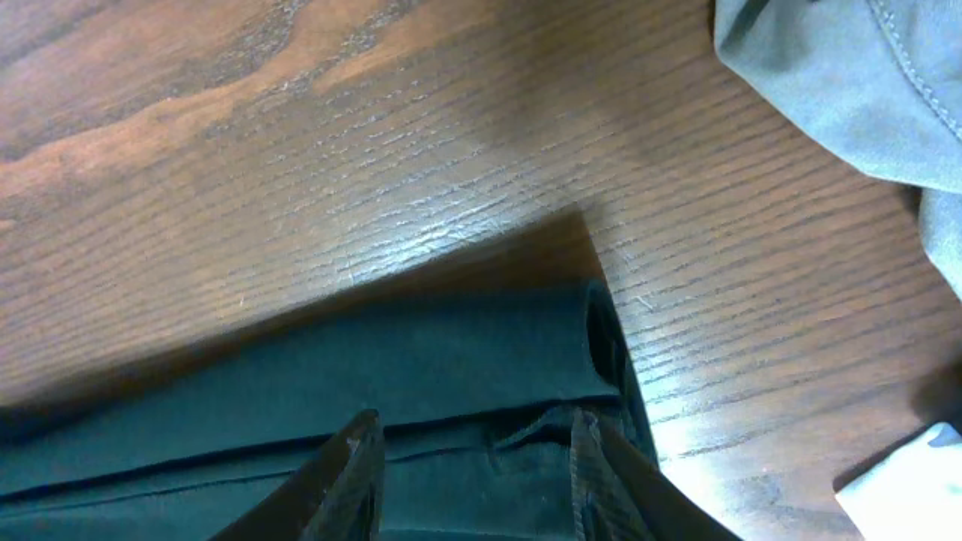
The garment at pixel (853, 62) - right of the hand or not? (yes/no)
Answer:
Yes
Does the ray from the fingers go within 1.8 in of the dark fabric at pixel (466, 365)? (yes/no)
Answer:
Yes
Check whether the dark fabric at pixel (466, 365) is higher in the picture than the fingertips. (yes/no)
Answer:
Yes.
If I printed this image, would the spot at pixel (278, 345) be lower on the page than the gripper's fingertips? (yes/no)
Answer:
No.
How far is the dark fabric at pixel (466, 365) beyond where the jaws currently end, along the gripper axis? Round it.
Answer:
The dark fabric at pixel (466, 365) is 6 cm ahead.
